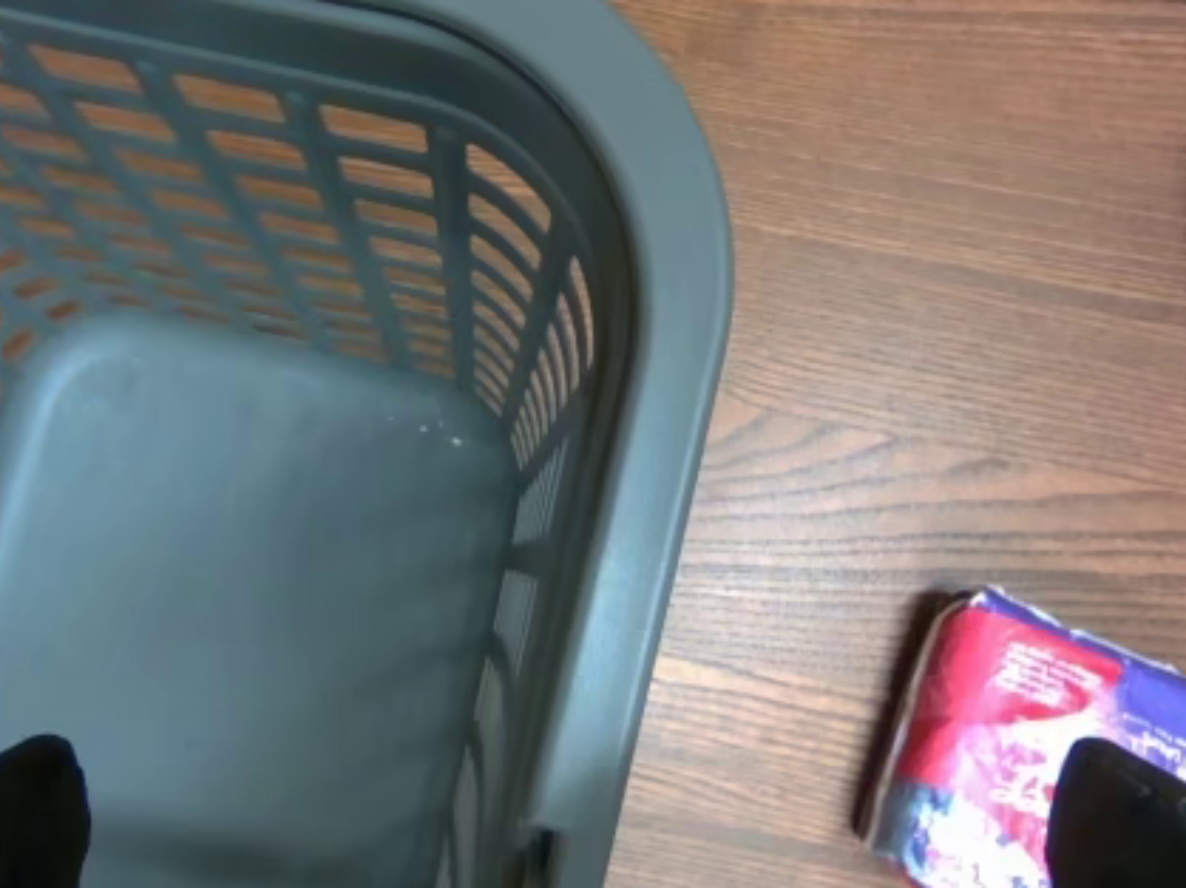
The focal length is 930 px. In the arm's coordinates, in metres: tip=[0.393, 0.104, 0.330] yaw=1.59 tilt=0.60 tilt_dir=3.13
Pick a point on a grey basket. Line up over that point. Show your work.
Grey basket: at (185, 259)
Spot straight below the gripper: (538, 725)
Offset right in the picture: about -0.128 m
Offset up in the picture: about 0.139 m
Picture right, in the arm's axes = (cos(yaw), sin(yaw)) = (cos(1.59), sin(1.59)) = (-0.019, 1.000)
Picture up, in the arm's axes = (-sin(yaw), cos(yaw)) = (-1.000, -0.019)
Move = offset right * picture right + offset up * picture up = -0.128 * (-0.019, 1.000) + 0.139 * (-1.000, -0.019) = (-0.137, -0.131) m
Target = tip + move = (0.393, 0.104) + (-0.137, -0.131) = (0.256, -0.027) m
Length of the move = sqrt((-0.137)^2 + (-0.131)^2) = 0.190 m
Lined up to begin with (within 0.02 m)? 0.190 >= 0.02, so no
